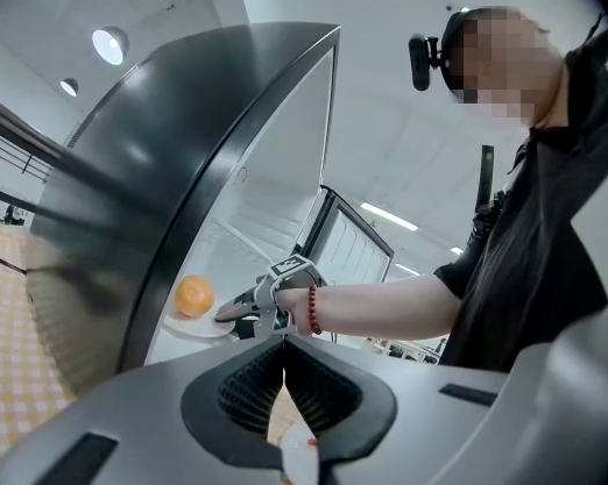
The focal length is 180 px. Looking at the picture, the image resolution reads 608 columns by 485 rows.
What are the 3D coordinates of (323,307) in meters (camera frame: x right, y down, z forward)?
(0.027, 0.089, 0.232)

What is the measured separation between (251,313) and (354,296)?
0.527 ft

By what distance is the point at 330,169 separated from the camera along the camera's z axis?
12.478 feet

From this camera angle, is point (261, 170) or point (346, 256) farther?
point (346, 256)

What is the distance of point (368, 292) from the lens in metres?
0.24

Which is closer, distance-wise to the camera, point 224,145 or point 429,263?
point 224,145

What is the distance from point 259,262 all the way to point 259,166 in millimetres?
265

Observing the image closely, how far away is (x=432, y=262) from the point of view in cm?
544.9

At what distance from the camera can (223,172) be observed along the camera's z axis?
0.09m

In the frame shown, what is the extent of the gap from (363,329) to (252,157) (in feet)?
1.48

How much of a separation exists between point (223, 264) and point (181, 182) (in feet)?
1.40

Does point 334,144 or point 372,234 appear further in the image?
point 334,144

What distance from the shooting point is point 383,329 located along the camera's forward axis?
22.5 cm

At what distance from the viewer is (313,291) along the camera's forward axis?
0.804 feet

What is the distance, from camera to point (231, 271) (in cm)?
45.2

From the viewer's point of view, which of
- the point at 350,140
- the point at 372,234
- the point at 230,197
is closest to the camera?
the point at 230,197

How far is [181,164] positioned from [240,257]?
416 millimetres

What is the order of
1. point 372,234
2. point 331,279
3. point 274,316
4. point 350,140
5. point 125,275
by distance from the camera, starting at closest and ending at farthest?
point 125,275 < point 274,316 < point 331,279 < point 372,234 < point 350,140

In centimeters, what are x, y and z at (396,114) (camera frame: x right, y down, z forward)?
(144.9, -192.8, 222.3)

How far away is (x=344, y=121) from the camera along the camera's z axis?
265.7 cm

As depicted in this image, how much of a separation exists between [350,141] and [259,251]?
3.38 m

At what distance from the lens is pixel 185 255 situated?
0.09 meters

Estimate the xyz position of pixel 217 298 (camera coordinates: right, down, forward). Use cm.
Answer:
(-23.5, 15.5, 43.2)
